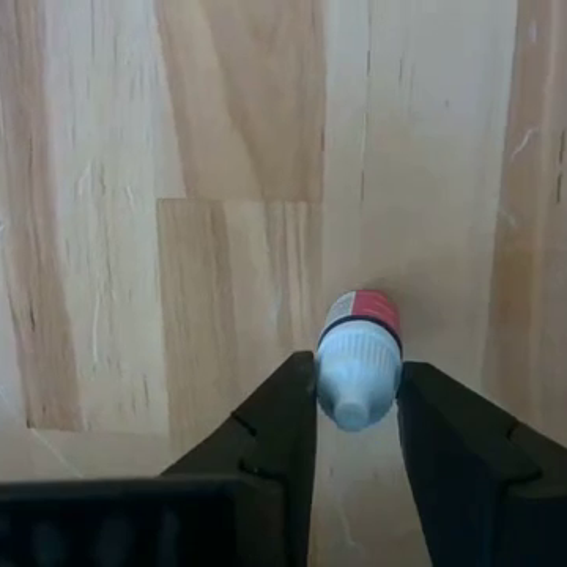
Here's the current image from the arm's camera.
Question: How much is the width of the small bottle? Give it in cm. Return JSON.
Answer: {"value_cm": 1.8}

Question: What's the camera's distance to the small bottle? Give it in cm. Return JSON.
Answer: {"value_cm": 10.0}

